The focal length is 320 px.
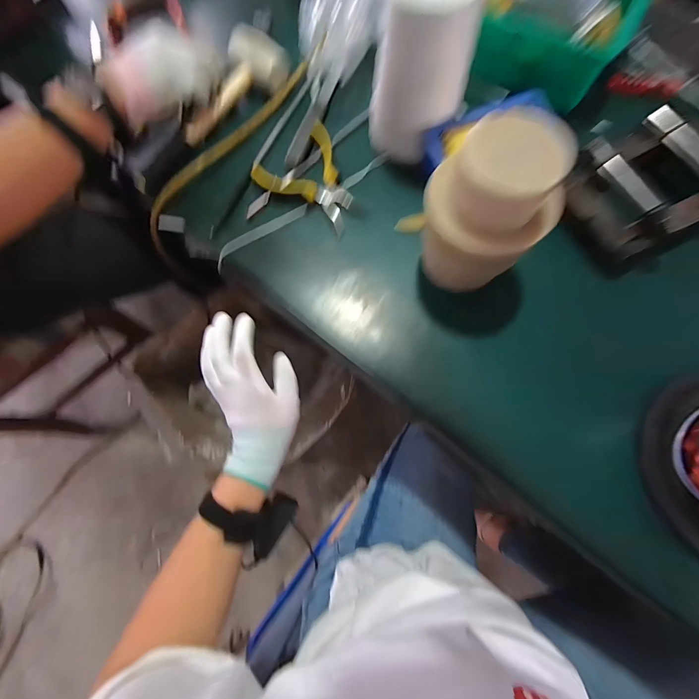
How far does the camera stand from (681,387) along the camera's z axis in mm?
328

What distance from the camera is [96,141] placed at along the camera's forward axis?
377mm

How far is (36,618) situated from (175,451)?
102.3cm

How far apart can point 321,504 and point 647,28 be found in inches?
47.44

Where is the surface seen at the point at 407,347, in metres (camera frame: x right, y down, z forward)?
(0.066, -0.003, 0.365)

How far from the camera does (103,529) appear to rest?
3.329 ft

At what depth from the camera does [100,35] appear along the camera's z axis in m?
0.503

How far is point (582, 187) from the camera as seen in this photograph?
0.376 m

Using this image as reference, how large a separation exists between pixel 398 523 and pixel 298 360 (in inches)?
17.99

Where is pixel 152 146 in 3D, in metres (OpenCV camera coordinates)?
(-0.268, -0.277, 0.437)

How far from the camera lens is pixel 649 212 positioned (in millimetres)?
344

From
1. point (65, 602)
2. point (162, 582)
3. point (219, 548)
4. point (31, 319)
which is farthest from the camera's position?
point (65, 602)

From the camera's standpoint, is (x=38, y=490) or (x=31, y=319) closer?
(x=31, y=319)

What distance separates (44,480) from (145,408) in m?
0.850

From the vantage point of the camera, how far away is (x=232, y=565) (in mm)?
348

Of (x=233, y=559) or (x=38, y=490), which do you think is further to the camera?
(x=38, y=490)

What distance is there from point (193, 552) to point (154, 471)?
0.895m

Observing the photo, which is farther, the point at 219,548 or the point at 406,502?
the point at 406,502

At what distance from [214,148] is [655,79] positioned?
61.7cm

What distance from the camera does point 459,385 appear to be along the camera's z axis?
35.3cm

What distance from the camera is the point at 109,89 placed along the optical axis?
0.363m

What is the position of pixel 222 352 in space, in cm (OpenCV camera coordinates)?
(-14.0, 0.3, 35.4)

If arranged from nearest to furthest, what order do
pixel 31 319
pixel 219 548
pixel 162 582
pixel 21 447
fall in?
pixel 162 582 → pixel 219 548 → pixel 31 319 → pixel 21 447
